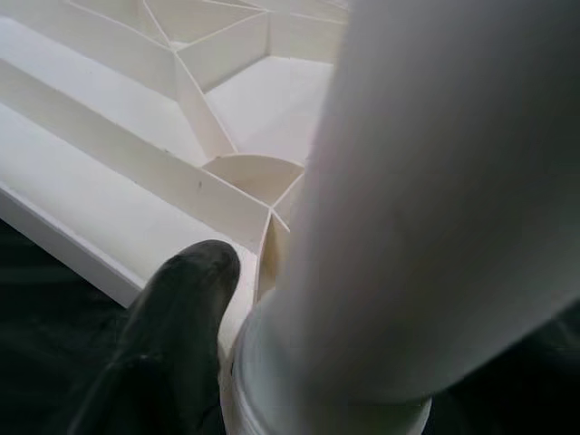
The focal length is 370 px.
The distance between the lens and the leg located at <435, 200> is 6.4 centimeters.
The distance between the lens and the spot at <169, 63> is 19.5 centimeters.
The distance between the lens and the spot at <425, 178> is 6.5 centimeters.
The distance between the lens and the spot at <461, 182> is 6.1 centimeters.
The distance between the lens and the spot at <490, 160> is 5.5 centimeters.
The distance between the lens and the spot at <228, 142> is 16.3 centimeters.
